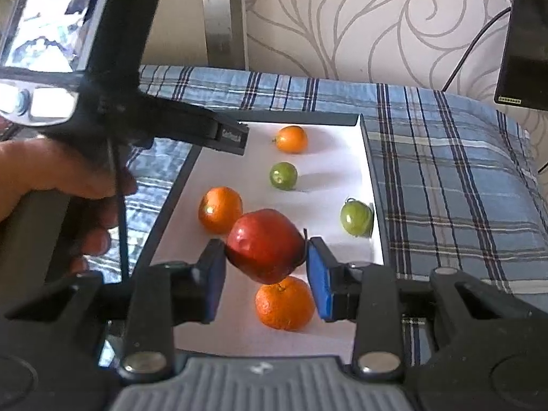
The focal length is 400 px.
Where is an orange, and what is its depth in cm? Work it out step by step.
Pixel: (219, 209)
Endpoints: (205, 228), (234, 190)
Span in the image = √((234 − 205)² + (228 − 190)²) = 48 px
Actual span ≈ 4.0 cm
Distance from the camera = focal length × actual span ÷ span in the image = 400 × 4.0 ÷ 48 = 33.3 cm
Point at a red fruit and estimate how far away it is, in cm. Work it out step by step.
Pixel: (264, 245)
Endpoints: (241, 270), (290, 221)
Span in the image = √((290 − 241)² + (270 − 221)²) = 69 px
Actual span ≈ 2.4 cm
Distance from the camera = focal length × actual span ÷ span in the image = 400 × 2.4 ÷ 69 = 13.9 cm
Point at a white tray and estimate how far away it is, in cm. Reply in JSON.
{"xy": [336, 172], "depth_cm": 41.0}
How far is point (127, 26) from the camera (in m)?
0.165
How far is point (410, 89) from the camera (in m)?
0.549
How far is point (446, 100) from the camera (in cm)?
53.0
